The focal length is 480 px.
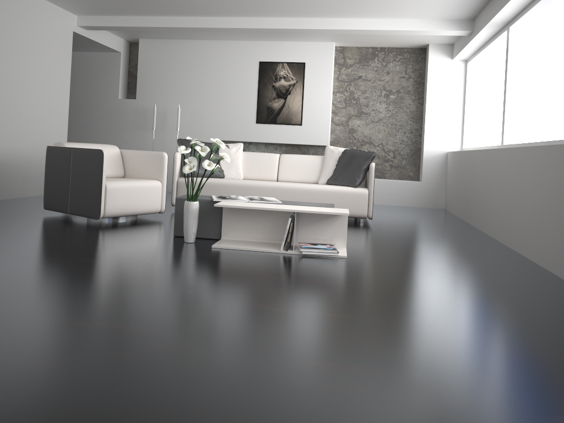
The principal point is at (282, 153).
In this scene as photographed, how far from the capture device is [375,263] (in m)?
3.27

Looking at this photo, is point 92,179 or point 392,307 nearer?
point 392,307

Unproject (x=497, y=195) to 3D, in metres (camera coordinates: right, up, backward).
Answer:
(2.06, -0.41, -4.66)

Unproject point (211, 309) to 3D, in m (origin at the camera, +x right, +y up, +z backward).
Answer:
(-0.31, -0.69, -2.15)

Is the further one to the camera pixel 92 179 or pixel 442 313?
pixel 92 179

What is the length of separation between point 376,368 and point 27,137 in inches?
221

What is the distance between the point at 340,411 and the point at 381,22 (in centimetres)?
553

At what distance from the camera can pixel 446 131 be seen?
7.35m

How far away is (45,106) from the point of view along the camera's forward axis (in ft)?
20.7

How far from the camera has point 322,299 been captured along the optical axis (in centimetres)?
238

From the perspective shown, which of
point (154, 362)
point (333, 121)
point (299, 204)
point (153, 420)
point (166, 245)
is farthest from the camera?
point (333, 121)

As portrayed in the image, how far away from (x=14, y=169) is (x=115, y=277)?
156 inches

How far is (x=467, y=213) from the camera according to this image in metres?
5.85

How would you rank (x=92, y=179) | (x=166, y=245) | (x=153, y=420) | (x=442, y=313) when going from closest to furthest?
1. (x=153, y=420)
2. (x=442, y=313)
3. (x=166, y=245)
4. (x=92, y=179)

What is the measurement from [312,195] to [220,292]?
2.91m

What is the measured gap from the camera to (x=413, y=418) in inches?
52.4

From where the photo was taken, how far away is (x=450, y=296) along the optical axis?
2.56m

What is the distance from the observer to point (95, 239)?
3.59m

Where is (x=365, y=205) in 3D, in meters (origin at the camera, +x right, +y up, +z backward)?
(0.90, -0.55, -5.19)

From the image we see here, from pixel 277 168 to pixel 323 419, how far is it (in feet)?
15.2

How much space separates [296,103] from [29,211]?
4222 mm

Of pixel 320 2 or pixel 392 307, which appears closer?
pixel 392 307

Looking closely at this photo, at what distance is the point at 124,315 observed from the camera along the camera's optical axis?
202 centimetres
